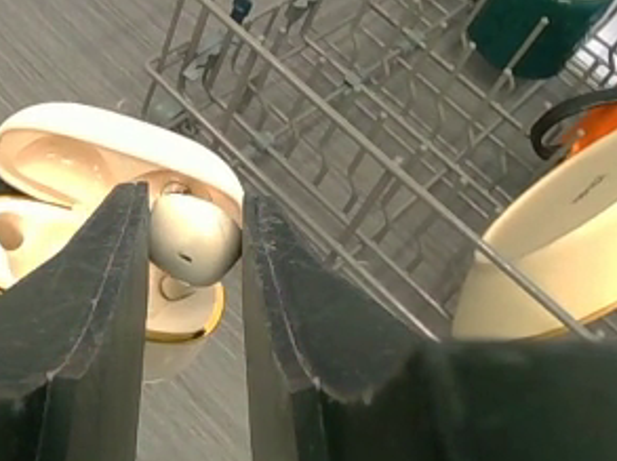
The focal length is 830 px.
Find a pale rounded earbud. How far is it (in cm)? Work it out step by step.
Position in the image: (192, 234)
Edges: (195, 196), (195, 287)
Span in the image = 287 - 196 = 91 px
Actual span ≈ 1.7 cm
Distance from the camera = focal length × actual span / span in the image = 830 × 1.7 / 91 = 15.5 cm
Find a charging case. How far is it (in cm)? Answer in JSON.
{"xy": [62, 154], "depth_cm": 16.2}
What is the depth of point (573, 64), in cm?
67.5
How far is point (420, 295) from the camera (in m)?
0.494
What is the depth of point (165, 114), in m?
0.531
